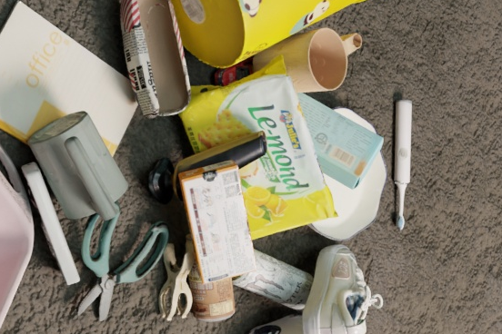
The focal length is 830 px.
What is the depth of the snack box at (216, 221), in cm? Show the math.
Endpoints: (208, 165), (231, 277)
True span ≈ 14.7 cm
Apparent span = √((231 − 208)² + (277 − 165)²) = 114 px
Depth = focal length × true span / apparent span = 830 × 14.7 / 114 = 107.0 cm
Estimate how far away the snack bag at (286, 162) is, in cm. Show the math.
Endpoints: (231, 83), (284, 231)
True span ≈ 21.5 cm
Apparent span = √((284 − 231)² + (231 − 83)²) = 157 px
Depth = focal length × true span / apparent span = 830 × 21.5 / 157 = 113.7 cm
